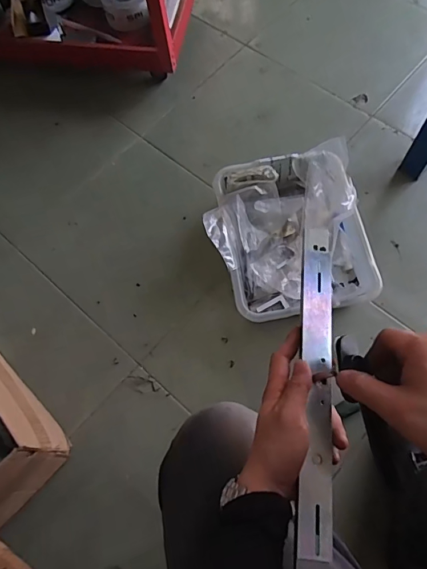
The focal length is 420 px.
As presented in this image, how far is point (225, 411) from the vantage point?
0.499 m

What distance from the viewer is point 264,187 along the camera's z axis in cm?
86.7

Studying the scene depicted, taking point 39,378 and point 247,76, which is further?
point 247,76

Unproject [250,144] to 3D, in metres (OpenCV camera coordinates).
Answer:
(0.092, -0.349, 1.040)

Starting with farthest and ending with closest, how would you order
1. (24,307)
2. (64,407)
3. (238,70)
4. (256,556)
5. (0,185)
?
(238,70)
(0,185)
(24,307)
(64,407)
(256,556)

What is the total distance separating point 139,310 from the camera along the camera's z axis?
88.1 centimetres

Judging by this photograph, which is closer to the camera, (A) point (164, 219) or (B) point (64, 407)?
(B) point (64, 407)

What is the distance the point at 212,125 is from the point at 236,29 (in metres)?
0.355

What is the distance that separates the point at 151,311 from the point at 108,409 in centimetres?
21.0

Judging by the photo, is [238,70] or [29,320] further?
[238,70]

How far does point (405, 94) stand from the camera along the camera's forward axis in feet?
3.566

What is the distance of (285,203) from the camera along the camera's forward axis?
0.863m

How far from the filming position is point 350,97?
42.48 inches

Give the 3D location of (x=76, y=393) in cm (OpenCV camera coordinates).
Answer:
(-27.0, 21.3, 82.1)

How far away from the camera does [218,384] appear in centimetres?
81.5

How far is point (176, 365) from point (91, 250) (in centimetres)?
33.7

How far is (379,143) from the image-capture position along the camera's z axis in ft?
3.334

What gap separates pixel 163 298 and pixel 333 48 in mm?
872

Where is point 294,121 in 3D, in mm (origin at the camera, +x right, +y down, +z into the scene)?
(205, -411, 1054)

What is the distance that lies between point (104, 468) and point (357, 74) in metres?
1.127

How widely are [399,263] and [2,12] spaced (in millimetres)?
1138

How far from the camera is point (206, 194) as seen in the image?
986 millimetres

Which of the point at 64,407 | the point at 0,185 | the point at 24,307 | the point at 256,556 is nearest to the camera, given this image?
the point at 256,556
